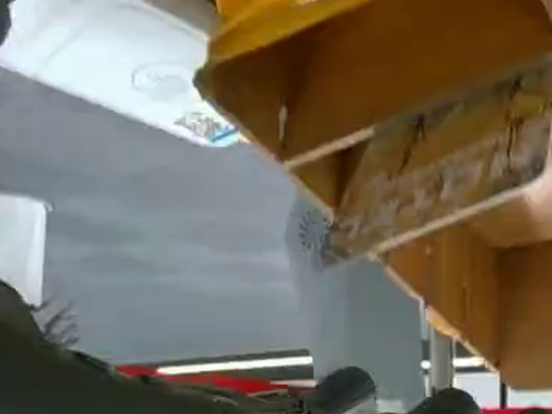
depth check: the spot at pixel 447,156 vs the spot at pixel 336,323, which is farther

The spot at pixel 336,323

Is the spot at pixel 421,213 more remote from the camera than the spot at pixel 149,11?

No

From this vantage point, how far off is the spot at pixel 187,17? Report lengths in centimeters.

Approximately 23.6 cm

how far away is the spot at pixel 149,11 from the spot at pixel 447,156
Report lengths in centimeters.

Approximately 13.2 cm

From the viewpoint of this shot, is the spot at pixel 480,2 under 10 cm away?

No

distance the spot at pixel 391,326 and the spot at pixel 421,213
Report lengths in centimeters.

Approximately 116.6 cm

